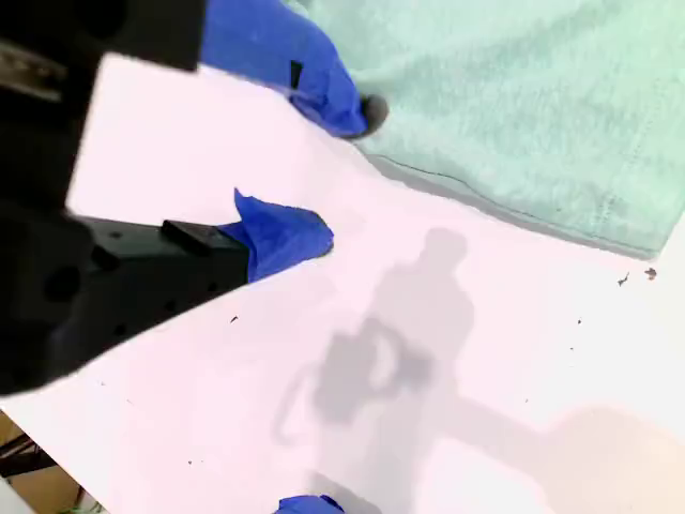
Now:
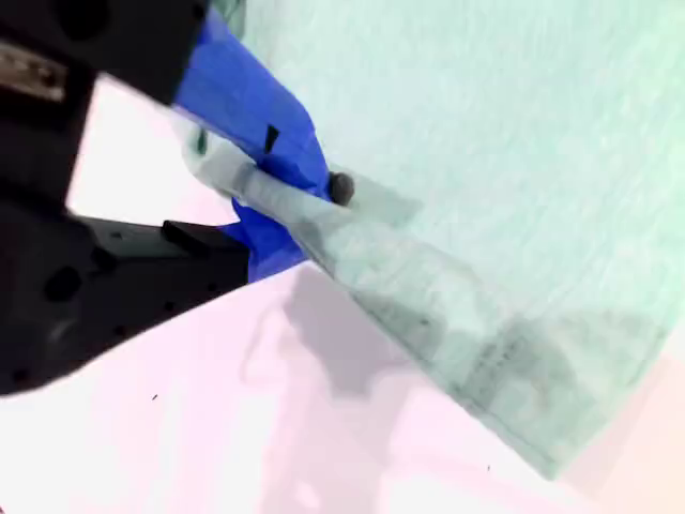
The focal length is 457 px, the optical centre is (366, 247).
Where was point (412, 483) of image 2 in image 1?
[493, 388]
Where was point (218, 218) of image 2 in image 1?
[296, 179]
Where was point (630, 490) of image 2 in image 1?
out of view
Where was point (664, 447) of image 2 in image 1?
out of view
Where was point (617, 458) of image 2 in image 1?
out of view
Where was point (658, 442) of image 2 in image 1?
out of view
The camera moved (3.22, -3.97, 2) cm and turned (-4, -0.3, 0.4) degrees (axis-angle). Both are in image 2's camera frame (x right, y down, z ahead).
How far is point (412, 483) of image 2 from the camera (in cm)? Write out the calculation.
Match in image 1: (493, 388)
Lens distortion: too large to triangulate
Depth: about 15.0 cm
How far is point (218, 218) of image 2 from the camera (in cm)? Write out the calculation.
Match in image 1: (296, 179)
Lens distortion: too large to triangulate
Depth: about 20.9 cm
